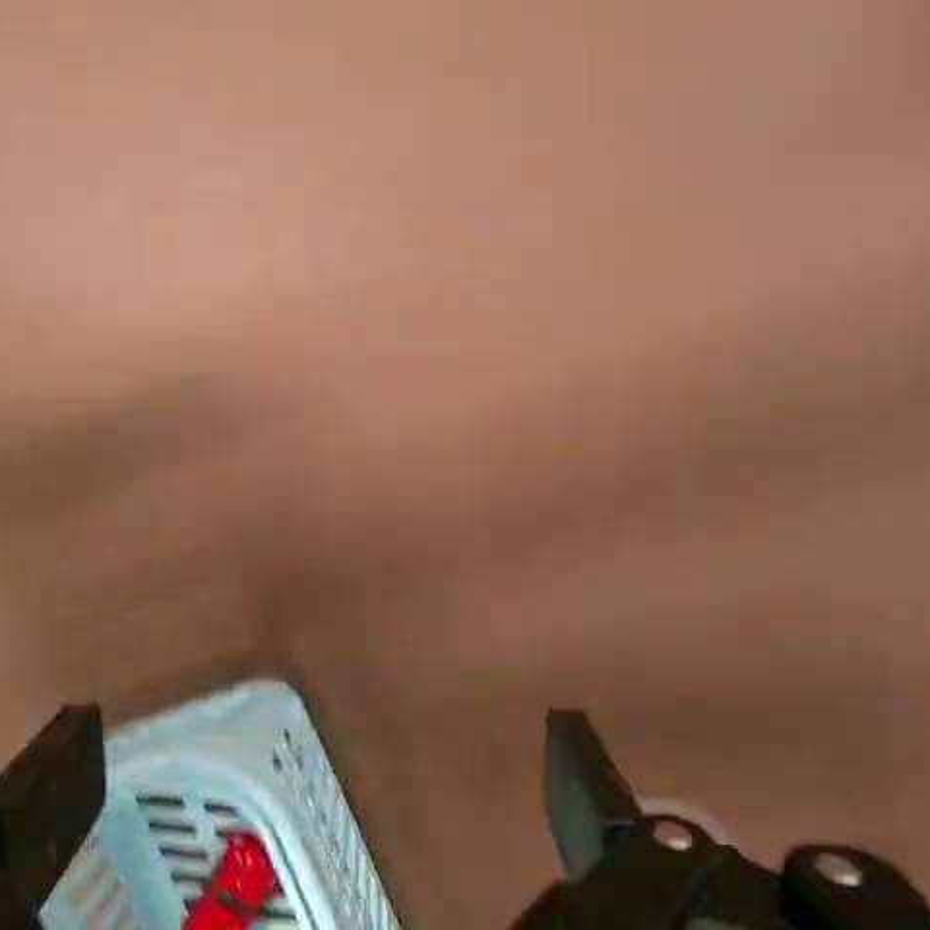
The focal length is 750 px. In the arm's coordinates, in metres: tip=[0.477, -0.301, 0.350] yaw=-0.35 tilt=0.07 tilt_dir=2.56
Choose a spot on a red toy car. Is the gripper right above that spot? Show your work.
Red toy car: pixel (243, 882)
Spot straight below the gripper: (403, 495)
Gap right in the image ≈ -0.111 m
Gap up in the image ≈ -0.270 m
Image right, in the arm's axes = (cos(yaw), sin(yaw)) = (cos(-0.35), sin(-0.35)) = (0.939, -0.343)
Image up, in the arm's axes = (-sin(yaw), cos(yaw)) = (0.343, 0.939)
Move = gap right × image right + gap up × image up = -0.111 × (0.939, -0.343) + (-0.270) × (0.343, 0.939) = (-0.197, -0.215) m
Target = tip + move = (0.477, -0.301) + (-0.197, -0.215) = (0.280, -0.516) m
Distance to move = √((-0.197)² + (-0.215)²) = 0.292 m
Lined up (within 0.02 m)? 0.292 ≥ 0.02, so no
